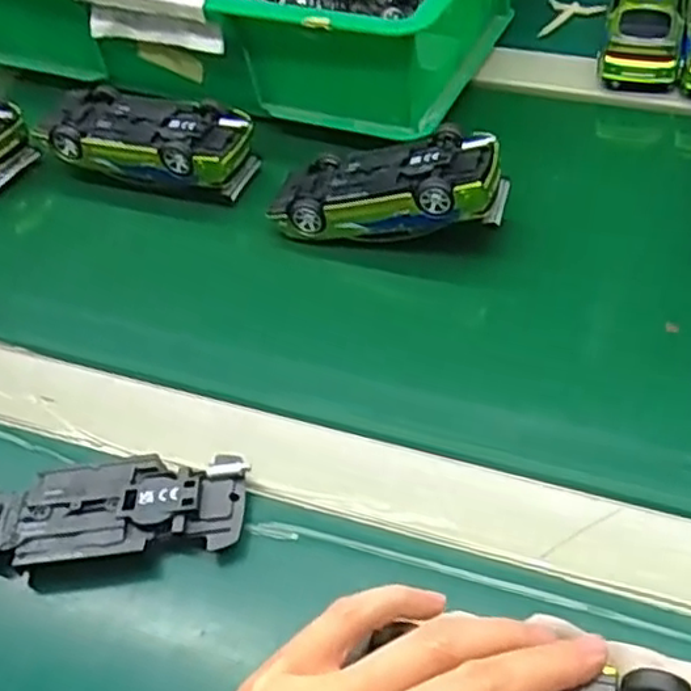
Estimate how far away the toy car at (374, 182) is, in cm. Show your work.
Edge pixels: (268, 218), (507, 179)
Actual span ≈ 13.5 cm
Span in the image = √((507 − 268)² + (218 − 179)²) = 242 px
Focal length ≈ 810 px
Depth = focal length × actual span ÷ span in the image = 810 × 13.5 ÷ 242 = 45.2 cm
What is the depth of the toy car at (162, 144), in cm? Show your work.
Edge pixels: (37, 127), (260, 166)
Actual span ≈ 13.8 cm
Span in the image = √((260 − 37)² + (166 − 127)²) = 226 px
Depth = focal length × actual span ÷ span in the image = 810 × 13.8 ÷ 226 = 49.5 cm
